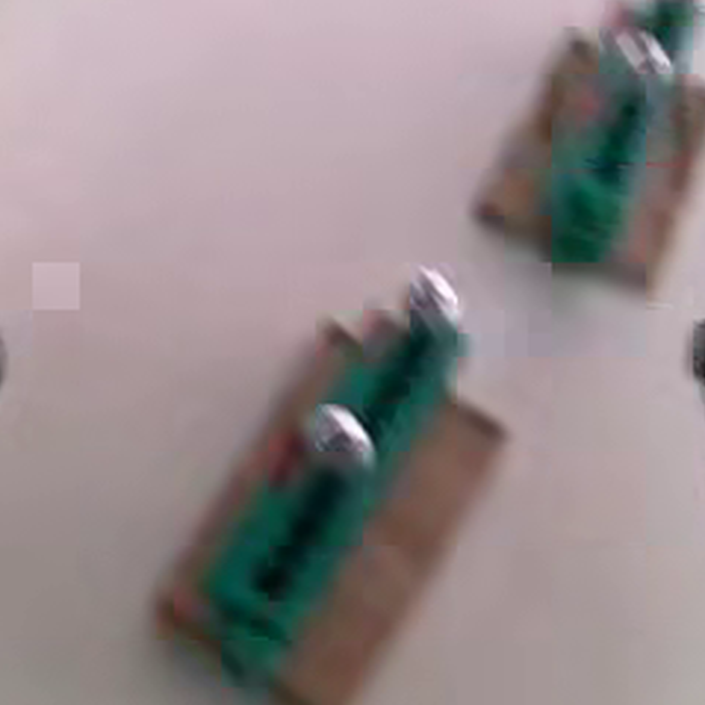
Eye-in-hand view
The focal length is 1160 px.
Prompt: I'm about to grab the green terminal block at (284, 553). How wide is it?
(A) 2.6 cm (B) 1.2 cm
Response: (B) 1.2 cm

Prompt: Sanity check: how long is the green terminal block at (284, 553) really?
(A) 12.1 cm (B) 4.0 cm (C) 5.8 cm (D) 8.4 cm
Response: (C) 5.8 cm

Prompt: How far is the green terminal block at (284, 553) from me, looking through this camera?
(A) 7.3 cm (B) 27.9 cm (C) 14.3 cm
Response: (C) 14.3 cm

